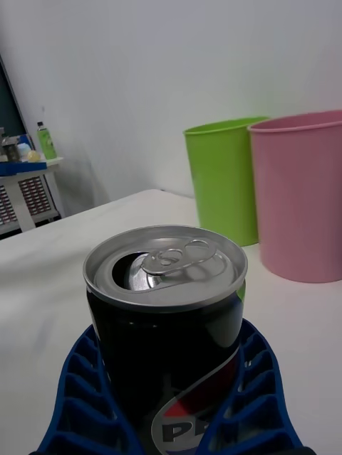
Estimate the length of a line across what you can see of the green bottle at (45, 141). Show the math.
Physical size ≈ 20.5 cm
Opposite edges: (39, 121), (51, 158)
Apparent size = sqrt((51 - 39)^2 + (158 - 121)^2) = 39 px
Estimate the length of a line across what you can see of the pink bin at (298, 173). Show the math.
Physical size ≈ 26.1 cm
Opposite edges: (295, 116), (295, 280)
Apparent size = 280 - 116 = 164 px
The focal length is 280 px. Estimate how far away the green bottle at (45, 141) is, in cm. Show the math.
Depth = focal length * physical size / apparent size = 280 * 20.5 / 39 = 147.2 cm
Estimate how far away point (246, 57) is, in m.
0.532
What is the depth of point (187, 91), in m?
0.703
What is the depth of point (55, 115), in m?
1.849
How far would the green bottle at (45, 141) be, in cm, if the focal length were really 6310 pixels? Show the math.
Depth = focal length * physical size / apparent size = 6310 * 20.5 / 39 = 3316.8 cm
